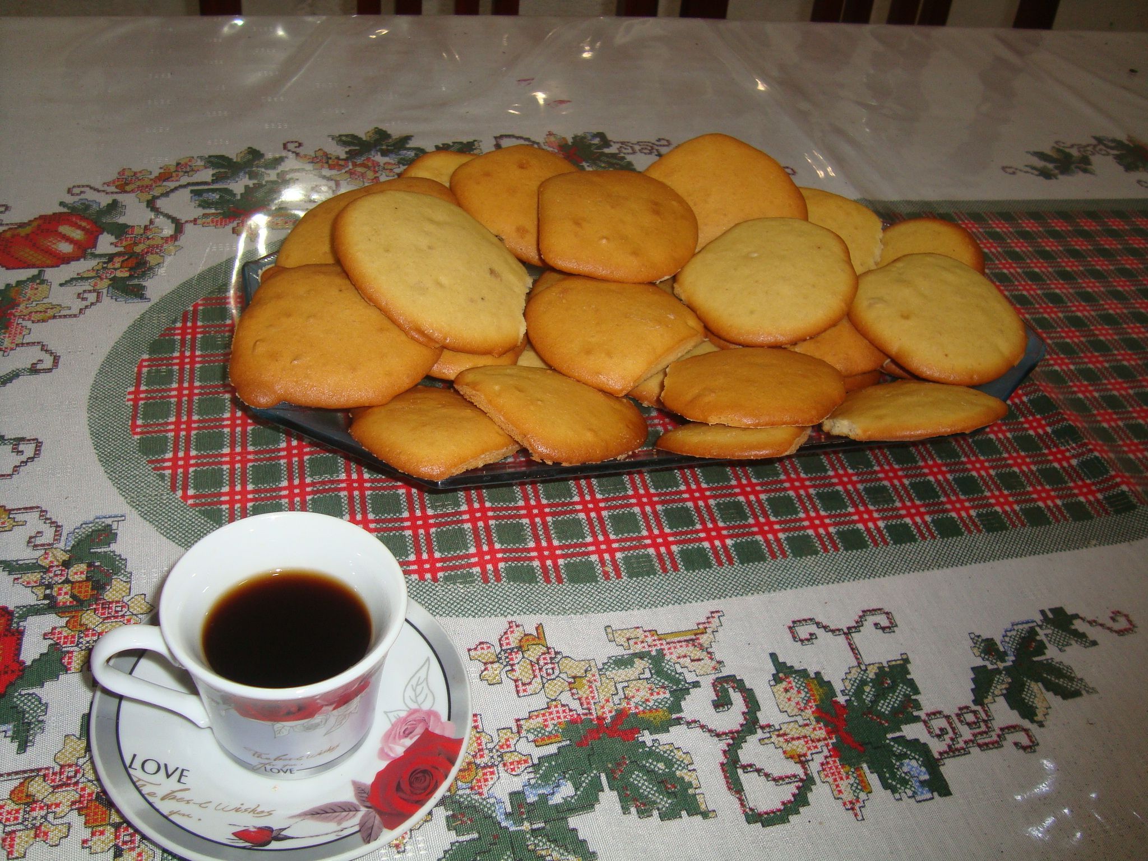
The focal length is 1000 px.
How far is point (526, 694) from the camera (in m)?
0.38
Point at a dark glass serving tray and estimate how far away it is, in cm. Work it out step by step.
Position in the image: (543, 472)
Edge pixels: (250, 409), (1008, 397)
Apparent span = √((1008 - 250)² + (409 - 397)²) = 758 px
Real span ≈ 30.0 cm
Distance = focal length × real span / apparent span = 1000 × 30.0 / 758 = 39.6 cm
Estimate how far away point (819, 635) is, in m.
0.41
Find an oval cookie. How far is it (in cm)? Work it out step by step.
Position in the image: (433, 272)
Edge pixels: (343, 210), (524, 332)
Apparent span = √((524 - 343)² + (332 - 210)²) = 218 px
Real span ≈ 9.4 cm
Distance = focal length × real span / apparent span = 1000 × 9.4 / 218 = 43.1 cm
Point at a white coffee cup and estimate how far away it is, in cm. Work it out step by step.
Position in the image: (255, 709)
Edge pixels: (156, 705), (397, 565)
Apparent span = √((397 - 156)² + (705 - 565)²) = 279 px
Real span ≈ 8.7 cm
Distance = focal length × real span / apparent span = 1000 × 8.7 / 279 = 31.2 cm
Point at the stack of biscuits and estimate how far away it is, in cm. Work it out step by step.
Position in the image: (620, 313)
Edge pixels: (247, 313), (1022, 324)
Apparent span = √((1022 - 247)² + (324 - 313)²) = 775 px
Real span ≈ 34.5 cm
Distance = focal length × real span / apparent span = 1000 × 34.5 / 775 = 44.5 cm
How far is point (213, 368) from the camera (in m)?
0.47
